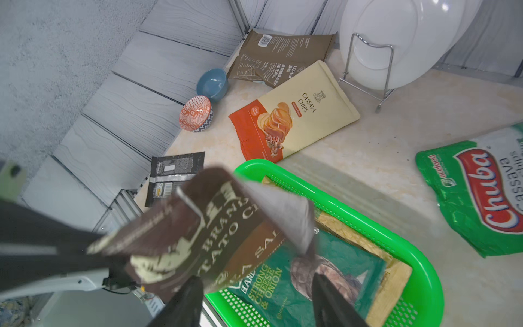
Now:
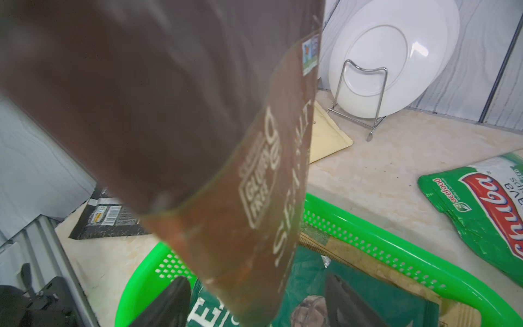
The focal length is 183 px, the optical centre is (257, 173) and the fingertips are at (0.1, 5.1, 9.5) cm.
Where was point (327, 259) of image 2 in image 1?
[317, 229]
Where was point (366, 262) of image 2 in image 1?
[345, 231]
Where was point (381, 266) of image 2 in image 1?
[355, 234]
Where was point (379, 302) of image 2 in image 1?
[348, 258]
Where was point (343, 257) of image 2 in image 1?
[330, 227]
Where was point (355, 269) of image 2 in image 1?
[337, 236]
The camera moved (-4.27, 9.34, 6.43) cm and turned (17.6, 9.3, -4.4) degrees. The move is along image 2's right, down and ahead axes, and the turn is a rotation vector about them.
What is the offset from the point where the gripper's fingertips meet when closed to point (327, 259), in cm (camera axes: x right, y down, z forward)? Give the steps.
In image 1: (317, 229)
Lens distortion: small
Without the rotation = (317, 229) rotated by (-17.6, -9.3, 4.4) degrees = (285, 299)
Shift in x = 285 - 327 = -42 px
Pixels from centre = 285 - 257 = 28 px
Depth = (focal length * move right - pixels from centre * move ahead) / shift = (183 * (-4.27) - 28 * 6.43) / (-42) = (-781.41 - 180.04) / (-42) = -961.45 / (-42) = 22.9 cm
Right of the camera ~ 8.7 cm
Down from the camera ~ 10.0 cm
Offset = (right, down, depth) - fingertips = (8.7, 10.0, 22.9) - (0.1, 5.1, 9.5) = (8.6, 4.9, 13.4) cm
Between the fingers? no
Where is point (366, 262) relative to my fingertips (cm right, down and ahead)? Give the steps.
In image 1: (345, 231)
Lens distortion: small
Without the rotation = (345, 231) rotated by (-17.6, -9.3, 4.4) degrees = (314, 302)
Shift in x = 314 - 366 = -52 px
Pixels from centre = 314 - 257 = 57 px
Depth = (focal length * move right - pixels from centre * move ahead) / shift = (183 * (-4.27) - 57 * 6.43) / (-52) = (-781.41 - 366.51) / (-52) = -1147.92 / (-52) = 22.1 cm
Right of the camera ~ 13.1 cm
Down from the camera ~ 9.9 cm
Offset = (right, down, depth) - fingertips = (13.1, 9.9, 22.1) - (0.1, 5.1, 9.5) = (13.0, 4.8, 12.6) cm
Between the fingers? no
